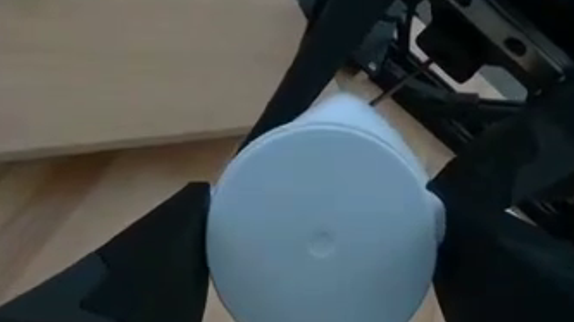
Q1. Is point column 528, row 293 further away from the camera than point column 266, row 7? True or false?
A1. False

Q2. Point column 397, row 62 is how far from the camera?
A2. Approx. 0.612m

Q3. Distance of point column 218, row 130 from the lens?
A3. Approx. 0.399m

